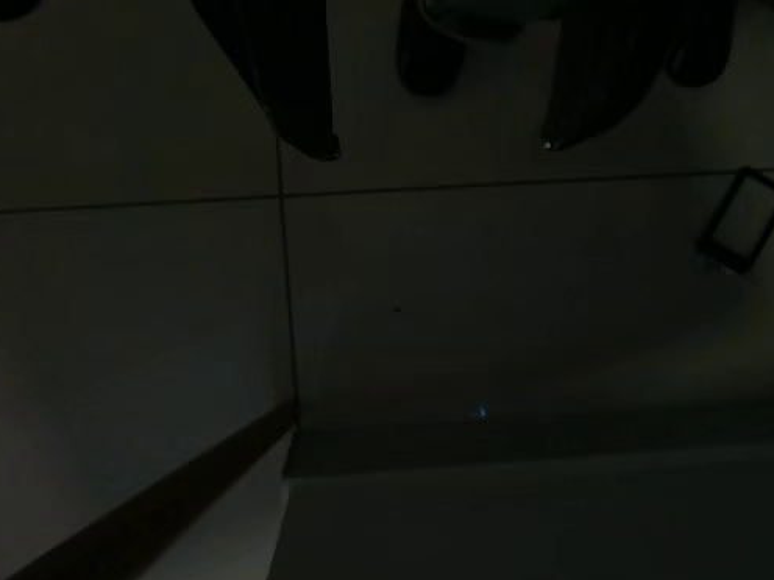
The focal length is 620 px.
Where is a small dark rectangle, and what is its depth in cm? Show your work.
Location: (743, 220)
Edge pixels: (719, 263), (769, 178)
Size in the image = sqrt((769 - 719)^2 + (263 - 178)^2) = 99 px
Physical size: about 11.0 cm
Depth = focal length * physical size / size in the image = 620 * 11.0 / 99 = 68.9 cm
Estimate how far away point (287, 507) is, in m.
0.588
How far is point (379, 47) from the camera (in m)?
0.665
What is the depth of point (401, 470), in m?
0.633
